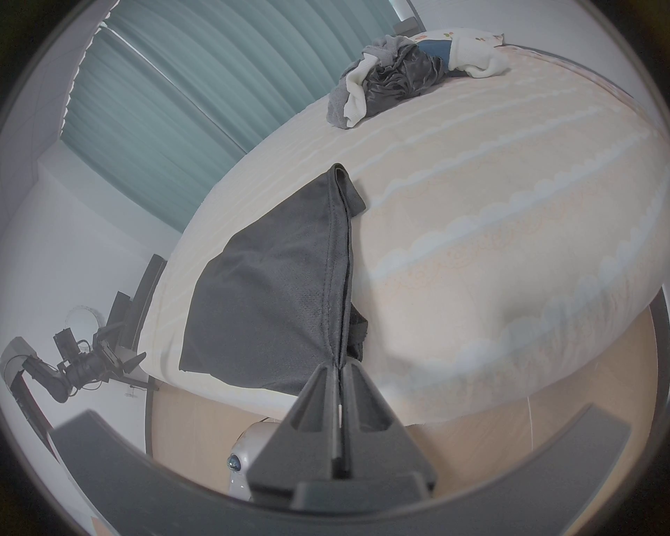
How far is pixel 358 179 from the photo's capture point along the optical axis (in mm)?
200

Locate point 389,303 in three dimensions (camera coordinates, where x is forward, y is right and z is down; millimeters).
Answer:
(114, 36, 23)

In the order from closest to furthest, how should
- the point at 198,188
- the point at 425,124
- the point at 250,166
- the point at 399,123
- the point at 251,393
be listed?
the point at 251,393
the point at 425,124
the point at 399,123
the point at 250,166
the point at 198,188

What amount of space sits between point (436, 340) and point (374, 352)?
0.037 metres

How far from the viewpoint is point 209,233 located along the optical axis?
493 mm

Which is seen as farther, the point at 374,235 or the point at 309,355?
the point at 374,235

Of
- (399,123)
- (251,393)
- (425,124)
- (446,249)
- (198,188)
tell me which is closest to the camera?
(446,249)

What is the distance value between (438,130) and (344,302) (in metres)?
0.233

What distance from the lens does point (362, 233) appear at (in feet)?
0.509

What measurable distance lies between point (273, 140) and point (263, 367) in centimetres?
97.2

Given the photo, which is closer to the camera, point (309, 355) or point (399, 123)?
point (309, 355)

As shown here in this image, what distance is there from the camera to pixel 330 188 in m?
0.165

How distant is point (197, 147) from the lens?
4.180 feet

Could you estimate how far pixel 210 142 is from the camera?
1265 millimetres

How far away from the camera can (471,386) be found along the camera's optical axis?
0.072 meters

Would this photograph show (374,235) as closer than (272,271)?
Yes

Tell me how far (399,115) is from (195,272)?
22.00 inches

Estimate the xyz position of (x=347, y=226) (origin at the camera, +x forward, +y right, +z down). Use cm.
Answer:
(14.6, 1.0, -3.4)

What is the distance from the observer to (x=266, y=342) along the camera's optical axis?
0.137 m

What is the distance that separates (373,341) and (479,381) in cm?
6.7

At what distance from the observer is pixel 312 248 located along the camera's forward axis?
15.4cm

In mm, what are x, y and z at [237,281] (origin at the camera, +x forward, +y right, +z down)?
(198, -115, 16)

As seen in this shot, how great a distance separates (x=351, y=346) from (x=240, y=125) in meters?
1.887
